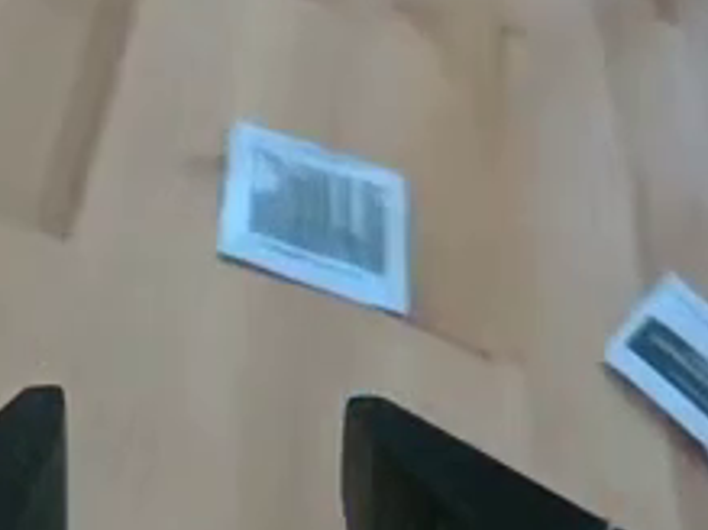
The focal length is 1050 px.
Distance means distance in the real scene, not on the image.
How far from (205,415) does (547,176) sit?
0.543ft

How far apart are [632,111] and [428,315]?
0.506 feet

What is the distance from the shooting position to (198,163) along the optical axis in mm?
293

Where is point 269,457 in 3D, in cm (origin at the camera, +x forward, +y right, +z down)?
(24.9, -2.0, 4.5)

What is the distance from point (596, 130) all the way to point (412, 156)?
0.087 metres

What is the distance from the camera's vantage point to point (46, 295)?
0.243m

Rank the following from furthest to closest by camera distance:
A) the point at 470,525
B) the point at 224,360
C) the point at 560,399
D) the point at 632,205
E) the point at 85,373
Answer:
1. the point at 632,205
2. the point at 560,399
3. the point at 224,360
4. the point at 85,373
5. the point at 470,525

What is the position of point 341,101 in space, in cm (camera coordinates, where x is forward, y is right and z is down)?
(33.7, -0.5, -5.2)

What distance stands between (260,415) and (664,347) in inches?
5.53

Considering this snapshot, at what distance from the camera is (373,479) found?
98 mm

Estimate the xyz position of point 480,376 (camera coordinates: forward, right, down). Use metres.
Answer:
(0.297, 0.032, 0.030)

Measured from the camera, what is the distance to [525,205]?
350mm

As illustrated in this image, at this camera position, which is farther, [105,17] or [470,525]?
[105,17]

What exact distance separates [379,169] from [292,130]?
29mm

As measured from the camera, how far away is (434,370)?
0.290m

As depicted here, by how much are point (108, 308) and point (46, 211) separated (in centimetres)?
3.1

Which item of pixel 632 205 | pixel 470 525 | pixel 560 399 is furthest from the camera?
pixel 632 205

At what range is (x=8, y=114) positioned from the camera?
269 millimetres

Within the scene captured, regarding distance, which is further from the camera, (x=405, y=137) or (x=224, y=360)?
(x=405, y=137)

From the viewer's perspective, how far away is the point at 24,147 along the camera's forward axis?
0.265 meters

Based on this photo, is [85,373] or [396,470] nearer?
[396,470]

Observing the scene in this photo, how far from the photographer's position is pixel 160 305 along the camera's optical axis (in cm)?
25.7

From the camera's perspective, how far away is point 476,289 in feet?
1.037
